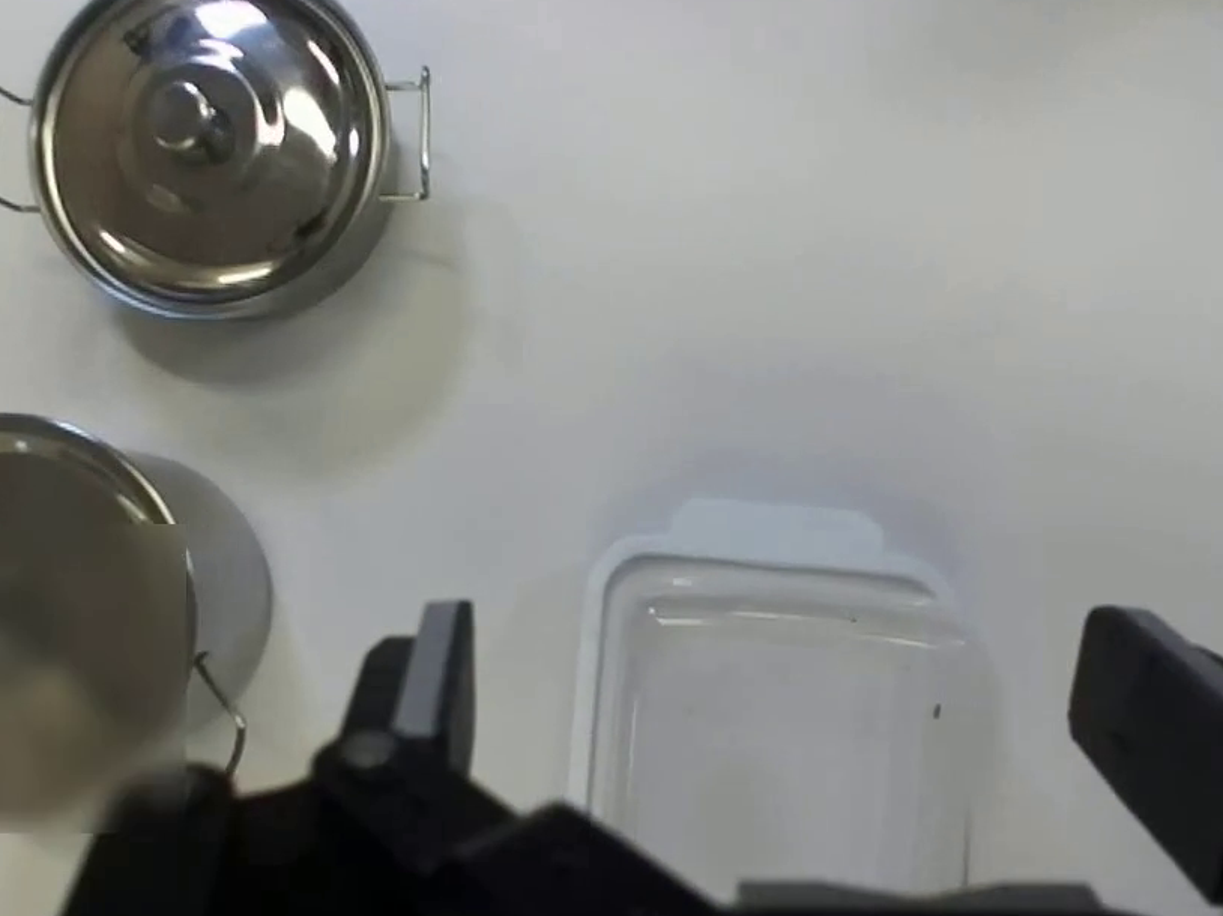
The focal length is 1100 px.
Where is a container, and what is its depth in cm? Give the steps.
Position in the image: (773, 729)
Opposite edges: (576, 683), (991, 724)
Apparent size = √((991 - 576)² + (724 - 683)²) = 417 px
Physical size ≈ 11.5 cm
Distance from the camera = focal length × physical size / apparent size = 1100 × 11.5 / 417 = 30.3 cm
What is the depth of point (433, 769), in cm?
11.4
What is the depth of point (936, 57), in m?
0.31
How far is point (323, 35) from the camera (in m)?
0.30
